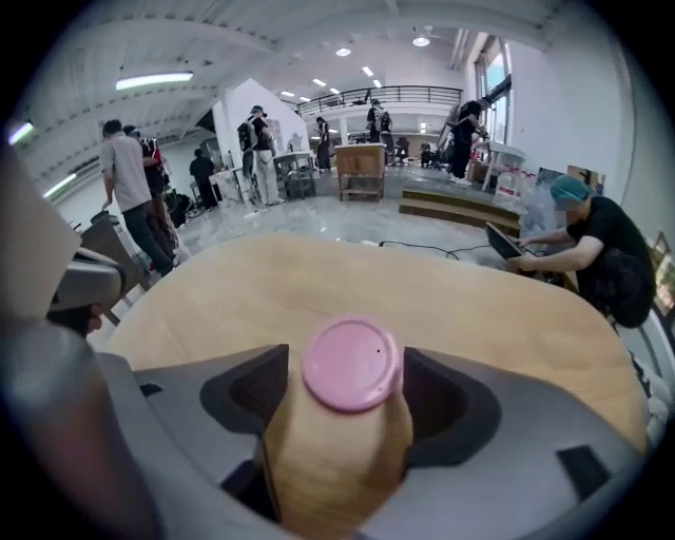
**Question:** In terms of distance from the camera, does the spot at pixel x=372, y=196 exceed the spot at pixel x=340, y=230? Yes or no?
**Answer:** yes

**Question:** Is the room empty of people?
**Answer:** No, several people are there.

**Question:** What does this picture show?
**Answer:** It shows a wide-angle view of a gripper around a round pink object on a wooden table, with people working in a large room behind it.

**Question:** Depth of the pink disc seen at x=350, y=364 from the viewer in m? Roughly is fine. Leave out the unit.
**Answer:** 0.1

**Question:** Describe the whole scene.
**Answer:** A gripper with two dark-tipped jaws is positioned around a round pink object on a light wooden table. Beyond the table is a large white room with a shiny floor, where several people are standing or working near desks. On the right, a person in a dark shirt and a teal head covering crouches while holding a laptop-like device.

